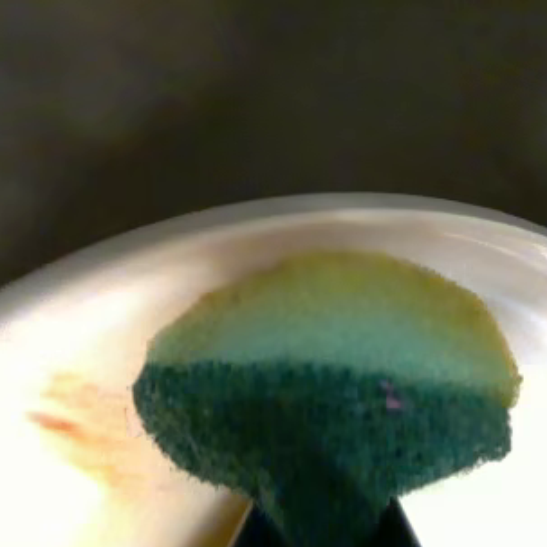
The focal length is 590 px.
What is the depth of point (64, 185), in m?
0.09
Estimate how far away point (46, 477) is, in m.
0.10
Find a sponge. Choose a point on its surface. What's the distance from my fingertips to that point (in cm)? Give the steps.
Where the fingertips would meet: at (324, 479), depth: about 9.5 cm
Sponge: at (331, 380), depth: about 7.5 cm
Ahead = object depth - fingertip depth = 7.5 - 9.5 = -2.0 cm
Right of the fingertips: about 0.1 cm
Down from the fingertips: about -2.0 cm
Total distance = sqrt(ahead^2 + right^2 + down^2) = sqrt((-2.0)^2 + 0.1^2 + (-2.0)^2) = 2.8 cm
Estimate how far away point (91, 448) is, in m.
0.10
